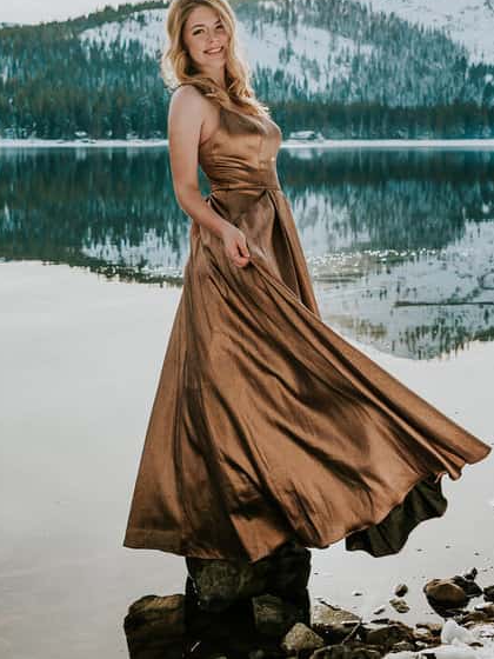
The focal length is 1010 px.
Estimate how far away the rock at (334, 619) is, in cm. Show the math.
Endpoints: (311, 606), (360, 626)
Physical span ~ 26.8 cm
Span in the image = sqrt((360 - 311)**2 + (626 - 606)**2) = 53 px
Depth = focal length * physical span / span in the image = 1010 * 26.8 / 53 = 510.7 cm
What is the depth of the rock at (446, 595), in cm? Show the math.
Endpoints: (424, 595), (468, 595)
Physical span ~ 23.2 cm
Span in the image = 468 - 424 = 44 px
Depth = focal length * physical span / span in the image = 1010 * 23.2 / 44 = 532.5 cm
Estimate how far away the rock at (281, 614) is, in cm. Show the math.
Endpoints: (253, 618), (305, 618)
Physical span ~ 26.4 cm
Span in the image = 305 - 253 = 52 px
Depth = focal length * physical span / span in the image = 1010 * 26.4 / 52 = 512.8 cm
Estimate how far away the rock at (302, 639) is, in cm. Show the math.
Endpoints: (281, 643), (324, 643)
Physical span ~ 20.8 cm
Span in the image = 324 - 281 = 43 px
Depth = focal length * physical span / span in the image = 1010 * 20.8 / 43 = 488.6 cm
